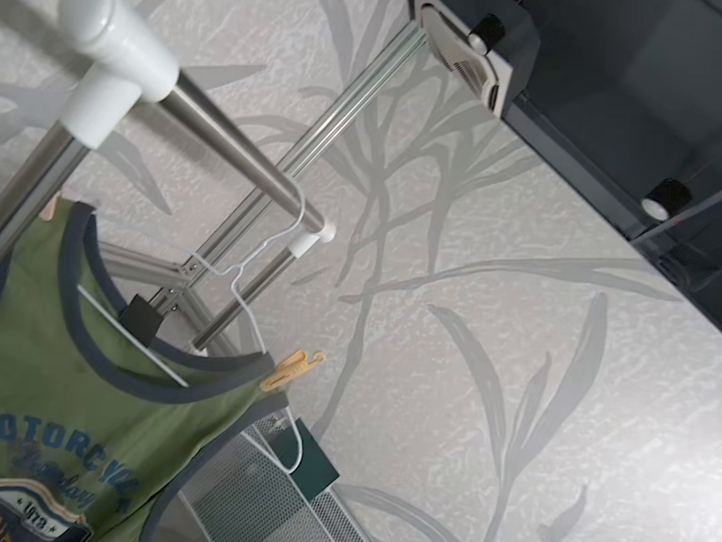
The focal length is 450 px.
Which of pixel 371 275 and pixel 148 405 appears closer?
pixel 148 405

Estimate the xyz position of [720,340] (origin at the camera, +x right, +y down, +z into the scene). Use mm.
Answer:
(467, 94, 699)

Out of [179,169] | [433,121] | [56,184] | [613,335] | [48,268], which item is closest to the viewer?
[56,184]

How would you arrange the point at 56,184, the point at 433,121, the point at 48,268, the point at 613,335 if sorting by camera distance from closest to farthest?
the point at 56,184, the point at 48,268, the point at 613,335, the point at 433,121

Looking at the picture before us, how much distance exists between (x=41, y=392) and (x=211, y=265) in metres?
0.439

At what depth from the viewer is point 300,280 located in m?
0.804

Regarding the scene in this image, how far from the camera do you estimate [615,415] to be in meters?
0.704

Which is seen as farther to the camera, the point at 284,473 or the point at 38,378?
the point at 284,473

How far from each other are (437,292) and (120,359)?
1.643 feet

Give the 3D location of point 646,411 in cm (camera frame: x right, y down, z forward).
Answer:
(38.7, 18.7, 69.9)

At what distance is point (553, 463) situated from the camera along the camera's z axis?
70.6cm

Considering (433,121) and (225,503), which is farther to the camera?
(433,121)

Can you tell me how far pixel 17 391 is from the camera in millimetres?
393

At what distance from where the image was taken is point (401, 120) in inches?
32.00

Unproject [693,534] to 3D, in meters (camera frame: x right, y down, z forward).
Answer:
(0.437, 0.336, 0.670)

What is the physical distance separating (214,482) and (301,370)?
0.349 meters

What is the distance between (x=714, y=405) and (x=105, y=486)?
778 millimetres

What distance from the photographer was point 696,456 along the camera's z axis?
68.3 cm

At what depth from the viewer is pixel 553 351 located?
28.67 inches

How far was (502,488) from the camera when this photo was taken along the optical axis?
710 mm

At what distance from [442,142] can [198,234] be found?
1.418 ft

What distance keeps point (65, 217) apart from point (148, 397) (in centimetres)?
18.2

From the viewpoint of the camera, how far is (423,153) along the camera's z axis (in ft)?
2.624
